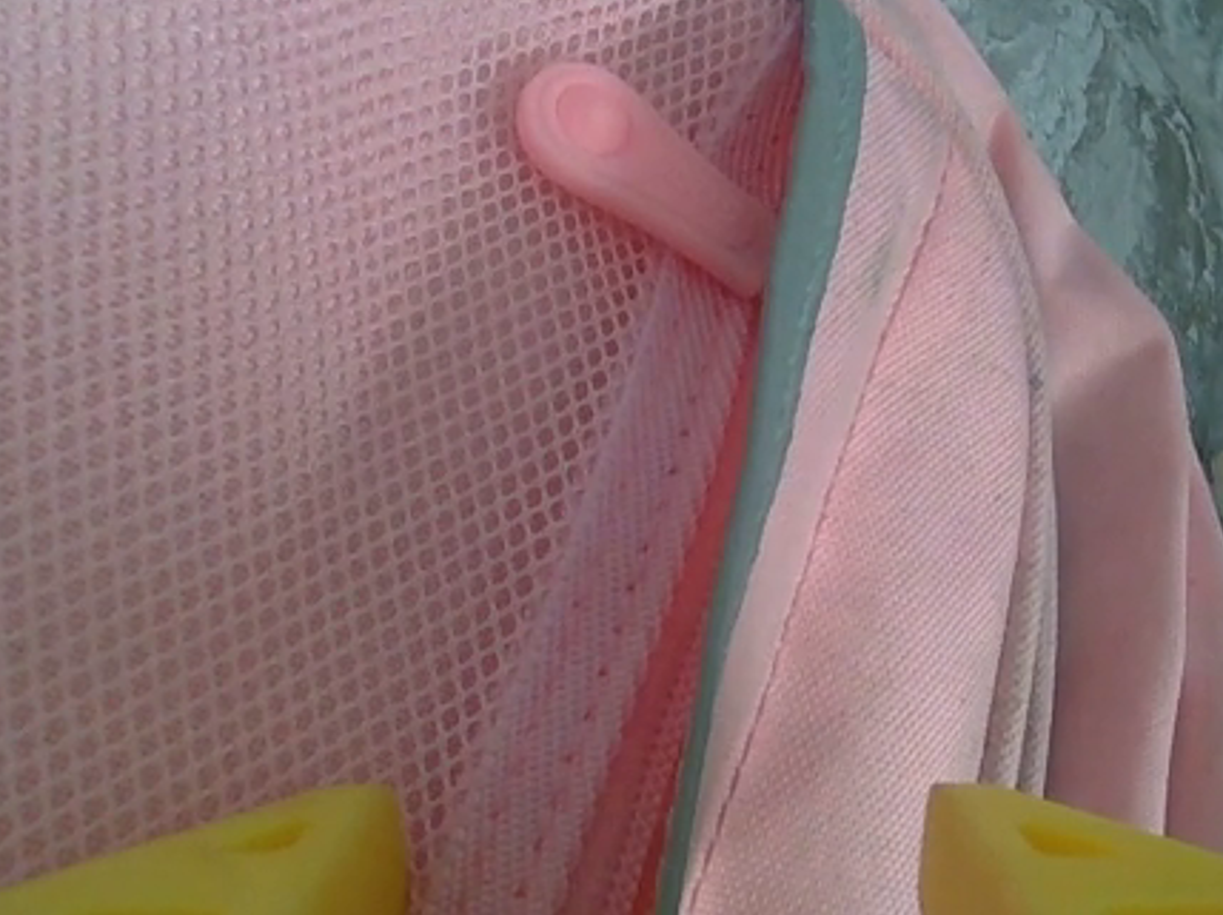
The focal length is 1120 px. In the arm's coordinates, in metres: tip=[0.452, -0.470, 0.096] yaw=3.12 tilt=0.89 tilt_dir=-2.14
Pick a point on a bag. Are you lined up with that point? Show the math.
Bag: at (109, 523)
Spot straight below the gripper: (639, 843)
Offset right in the picture ≈ -0.045 m
Offset up in the picture ≈ 0.024 m
Picture right, in the arm's axes = (cos(yaw), sin(yaw)) = (cos(3.12), sin(3.12)) = (-1.000, 0.022)
Picture up, in the arm's axes = (-sin(yaw), cos(yaw)) = (-0.022, -1.000)
Move = offset right × picture right + offset up × picture up = -0.045 × (-1.000, 0.022) + 0.024 × (-0.022, -1.000) = (0.044, -0.025) m
New position = tip + move = (0.452, -0.470) + (0.044, -0.025) = (0.496, -0.495) m
Length of the move = √(0.044² + (-0.025)²) = 0.051 m
Lined up (within 0.02 m)? 0.051 ≥ 0.02, so no
